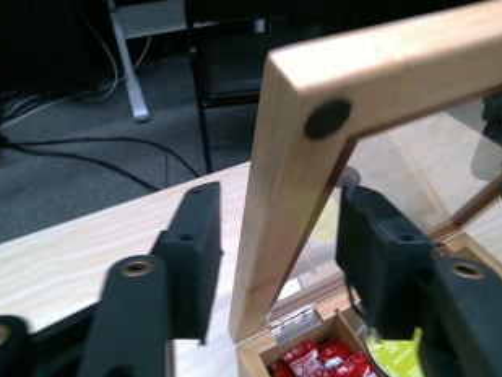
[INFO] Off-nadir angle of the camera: 46°
